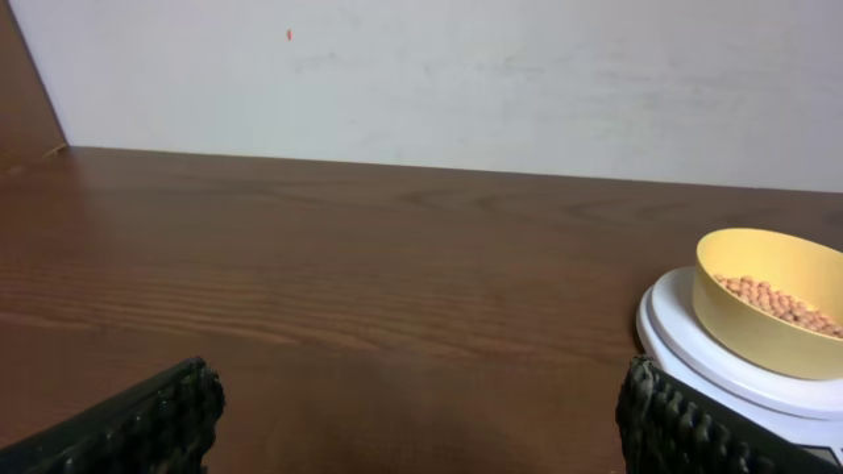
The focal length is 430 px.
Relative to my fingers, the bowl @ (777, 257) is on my right.
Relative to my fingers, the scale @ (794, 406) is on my right.
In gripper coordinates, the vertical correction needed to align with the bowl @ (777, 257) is 8.2cm down.
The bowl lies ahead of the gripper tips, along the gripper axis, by 21.1cm.
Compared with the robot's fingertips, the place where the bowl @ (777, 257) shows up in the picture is higher.
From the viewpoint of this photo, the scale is 25.5cm away.
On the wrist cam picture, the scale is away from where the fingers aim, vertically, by 13.1cm down.
